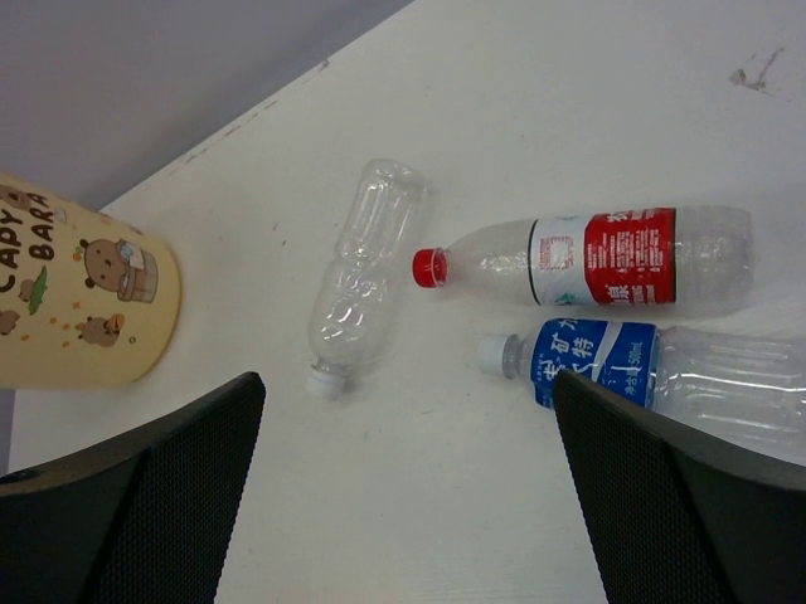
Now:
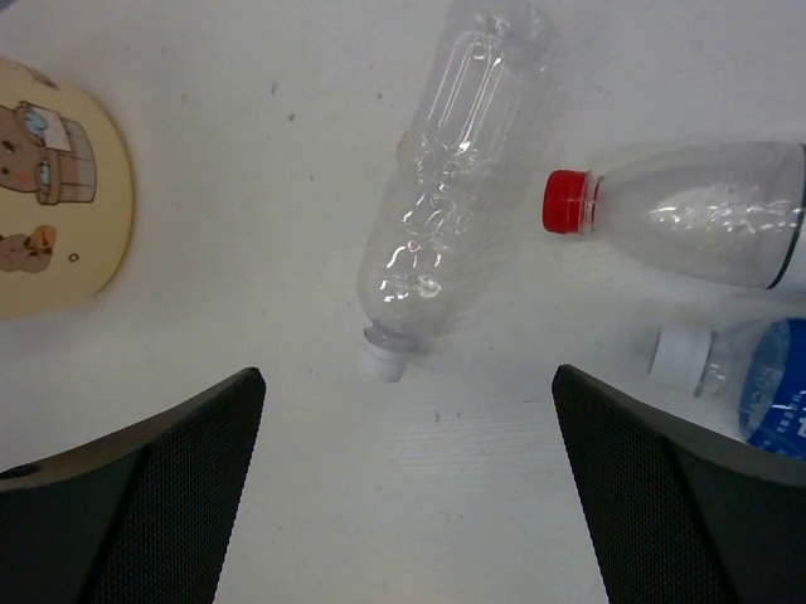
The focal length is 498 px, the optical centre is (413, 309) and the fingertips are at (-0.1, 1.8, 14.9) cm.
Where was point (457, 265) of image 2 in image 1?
[371, 314]
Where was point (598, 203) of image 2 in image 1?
[447, 266]
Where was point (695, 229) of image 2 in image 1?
[497, 272]
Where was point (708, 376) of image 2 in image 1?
[510, 364]
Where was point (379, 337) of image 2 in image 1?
[322, 368]
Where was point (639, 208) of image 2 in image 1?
[467, 264]
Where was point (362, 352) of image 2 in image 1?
[310, 380]
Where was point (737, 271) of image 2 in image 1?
[521, 295]
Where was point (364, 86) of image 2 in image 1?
[327, 220]
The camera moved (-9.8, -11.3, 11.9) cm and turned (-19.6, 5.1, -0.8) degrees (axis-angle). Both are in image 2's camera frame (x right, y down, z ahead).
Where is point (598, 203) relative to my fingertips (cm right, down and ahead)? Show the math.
Same point in image 1: (447, 266)
Lens distortion: small
Corrected for the turn = (447, 266) rotated by (19.6, -5.1, 0.8) degrees = (405, 82)
Shift in x = 405 - 598 = -193 px
Pixels from centre = 405 - 413 = -8 px
Depth = (focal length × move right - pixels from centre × move ahead) / shift = (498 × (-9.8) - (-8) × 11.9) / (-193) = (-4880.4 - (-95.2)) / (-193) = -4785.2 / (-193) = 24.8 cm
Right of the camera = (x - centre x) × depth / focal length = (598 - 413) × 24.8 / 498 = 9.2 cm
Down from the camera = (y - centre y) × depth / focal length = (203 - 309) × 24.8 / 498 = -5.3 cm
Offset = (right, down, depth) - fingertips = (9.2, -5.3, 24.8) - (-0.1, 1.8, 14.9) = (9.3, -7.1, 9.9) cm
Between the fingers? no
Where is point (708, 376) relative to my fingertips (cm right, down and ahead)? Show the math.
Same point in image 1: (510, 364)
Lens distortion: small
Corrected for the turn = (510, 364) rotated by (19.6, -5.1, 0.8) degrees = (466, 193)
Shift in x = 466 - 708 = -242 px
Pixels from centre = 466 - 413 = 53 px
Depth = (focal length × move right - pixels from centre × move ahead) / shift = (498 × (-9.8) - 53 × 11.9) / (-242) = (-4880.4 - 630.7) / (-242) = -5511.1 / (-242) = 22.8 cm
Right of the camera ≈ 13.7 cm
Down from the camera ≈ 3.1 cm
Offset = (right, down, depth) - fingertips = (13.7, 3.1, 22.8) - (-0.1, 1.8, 14.9) = (13.8, 1.3, 7.9) cm
Between the fingers? no
